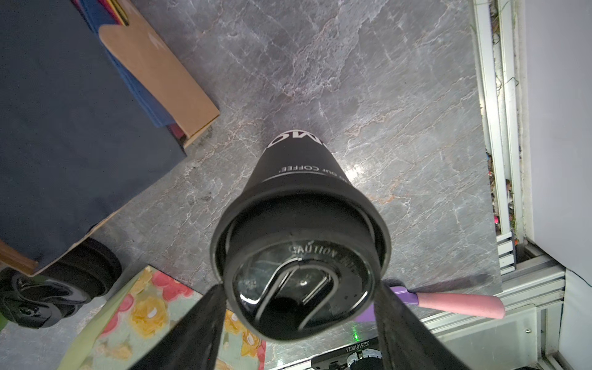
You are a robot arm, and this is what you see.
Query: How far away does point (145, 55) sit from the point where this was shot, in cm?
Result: 12.0
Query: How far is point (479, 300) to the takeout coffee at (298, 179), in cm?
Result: 34.4
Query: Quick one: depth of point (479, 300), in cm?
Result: 27.7
